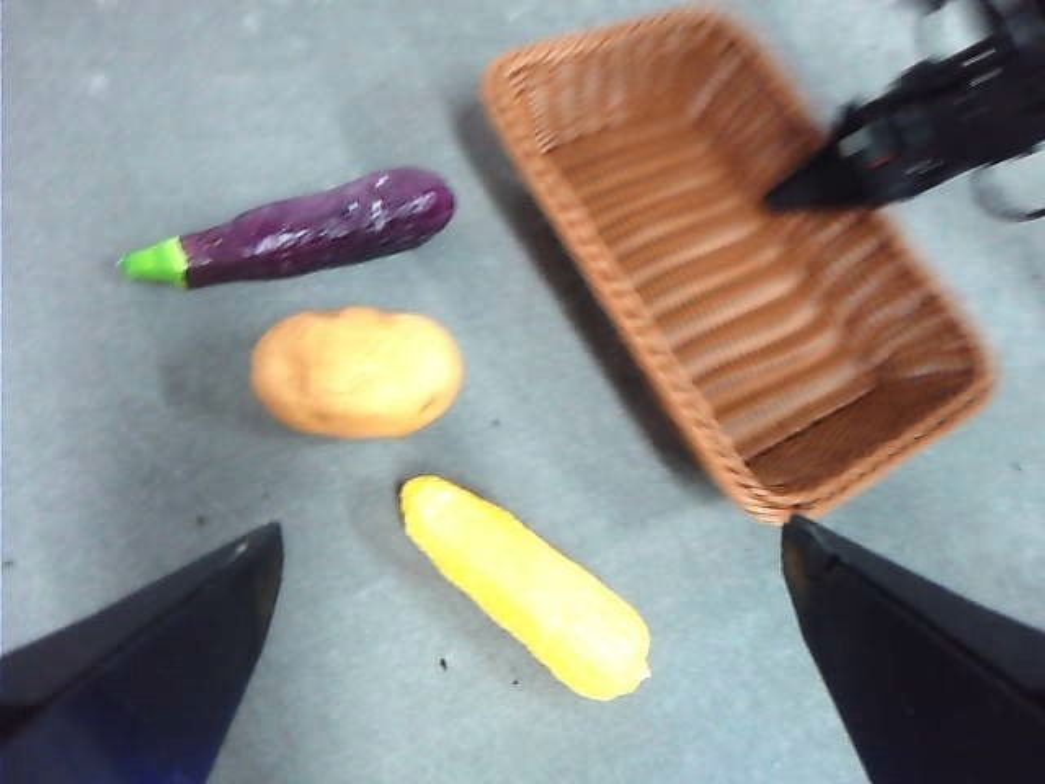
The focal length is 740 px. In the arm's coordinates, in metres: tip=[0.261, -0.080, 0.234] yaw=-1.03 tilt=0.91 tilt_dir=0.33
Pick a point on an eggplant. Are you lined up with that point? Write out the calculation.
Eggplant: pixel (319, 224)
Spot straight below the gripper: (404, 710)
Offset right in the picture ~ -0.065 m
Offset up in the picture ~ 0.221 m
Picture right, in the arm's axes = (cos(yaw), sin(yaw)) = (cos(-1.03), sin(-1.03)) = (0.515, -0.857)
Picture up, in the arm's axes = (-sin(yaw), cos(yaw)) = (0.857, 0.515)
Move = offset right * picture right + offset up * picture up = -0.065 * (0.515, -0.857) + 0.221 * (0.857, 0.515) = (0.156, 0.170) m
Goal = tip + move = (0.261, -0.080) + (0.156, 0.170) = (0.417, 0.090) m
Distance to move = sqrt(0.156**2 + 0.170**2) = 0.231 m
Lined up (within 0.02 m)? 0.231 >= 0.02, so no
